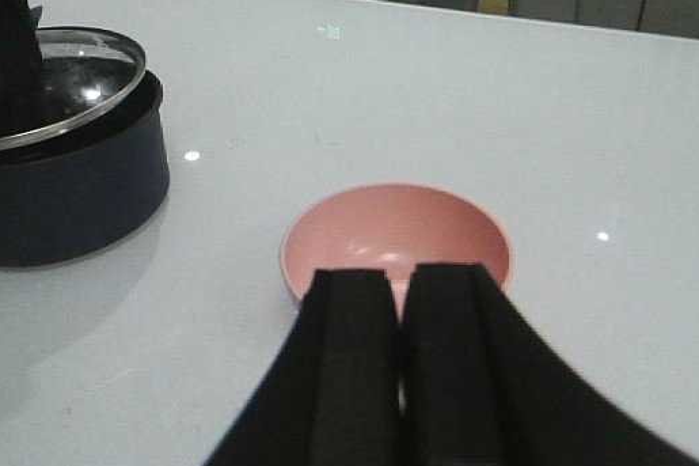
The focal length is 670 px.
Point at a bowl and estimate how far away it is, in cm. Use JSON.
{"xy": [390, 227], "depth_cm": 44.2}
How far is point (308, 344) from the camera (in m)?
0.091
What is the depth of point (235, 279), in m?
0.446
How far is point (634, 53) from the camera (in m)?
0.797
